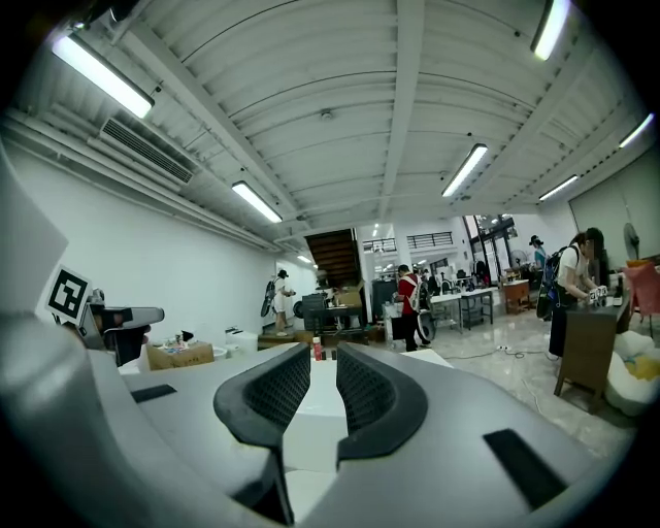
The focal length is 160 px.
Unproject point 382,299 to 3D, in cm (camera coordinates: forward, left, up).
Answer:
(319.7, -115.3, -71.8)

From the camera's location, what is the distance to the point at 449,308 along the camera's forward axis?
2.834 m

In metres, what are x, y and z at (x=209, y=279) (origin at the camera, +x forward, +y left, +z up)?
(2.424, 2.133, -0.251)

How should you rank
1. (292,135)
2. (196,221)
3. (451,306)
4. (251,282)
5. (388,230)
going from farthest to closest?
(388,230)
(251,282)
(451,306)
(196,221)
(292,135)

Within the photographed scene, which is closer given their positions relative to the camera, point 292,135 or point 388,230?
point 292,135

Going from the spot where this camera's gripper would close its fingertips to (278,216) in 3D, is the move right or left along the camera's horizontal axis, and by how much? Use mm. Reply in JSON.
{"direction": "left", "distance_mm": 825}

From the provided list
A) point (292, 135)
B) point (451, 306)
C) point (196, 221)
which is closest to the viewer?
point (292, 135)

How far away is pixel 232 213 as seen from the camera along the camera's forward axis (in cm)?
273.0

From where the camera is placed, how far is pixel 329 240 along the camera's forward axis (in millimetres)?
4162

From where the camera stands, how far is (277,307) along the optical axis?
3.291 metres

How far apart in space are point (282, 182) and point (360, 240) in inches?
86.06

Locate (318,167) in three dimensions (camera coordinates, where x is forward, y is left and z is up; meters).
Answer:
(1.932, 0.136, 1.352)

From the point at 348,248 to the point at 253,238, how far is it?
244.2 cm

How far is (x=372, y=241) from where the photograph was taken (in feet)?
13.821

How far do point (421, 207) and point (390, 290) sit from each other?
204.1 centimetres

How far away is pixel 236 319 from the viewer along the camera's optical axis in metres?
2.894

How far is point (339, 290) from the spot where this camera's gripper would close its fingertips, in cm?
379.1

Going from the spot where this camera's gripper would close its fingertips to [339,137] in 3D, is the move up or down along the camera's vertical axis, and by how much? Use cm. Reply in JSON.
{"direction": "up", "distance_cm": 150.4}

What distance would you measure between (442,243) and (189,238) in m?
6.575

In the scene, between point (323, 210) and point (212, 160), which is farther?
point (323, 210)

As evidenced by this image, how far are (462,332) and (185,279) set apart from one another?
16.589 ft

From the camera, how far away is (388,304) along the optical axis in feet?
9.213

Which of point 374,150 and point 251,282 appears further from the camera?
point 251,282

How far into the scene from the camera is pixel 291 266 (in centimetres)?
528.3

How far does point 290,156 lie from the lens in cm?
166.9

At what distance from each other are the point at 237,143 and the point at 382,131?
1.539 metres

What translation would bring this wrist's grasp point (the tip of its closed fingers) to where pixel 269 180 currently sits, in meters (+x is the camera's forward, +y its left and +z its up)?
(1.711, 0.752, 1.162)
